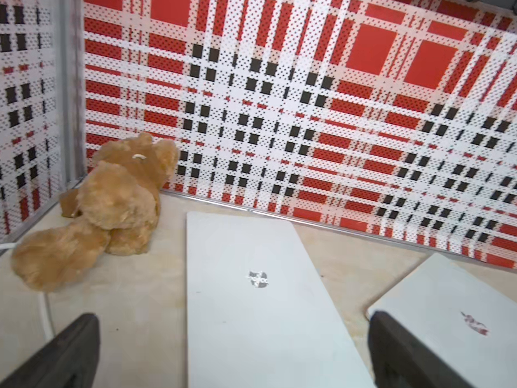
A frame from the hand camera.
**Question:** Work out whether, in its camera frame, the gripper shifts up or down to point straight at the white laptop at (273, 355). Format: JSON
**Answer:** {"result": "down"}

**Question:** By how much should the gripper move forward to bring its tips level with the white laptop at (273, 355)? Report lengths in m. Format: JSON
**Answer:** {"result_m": 0.132}

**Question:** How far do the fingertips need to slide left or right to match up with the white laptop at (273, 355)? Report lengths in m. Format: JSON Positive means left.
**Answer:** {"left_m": -0.049}

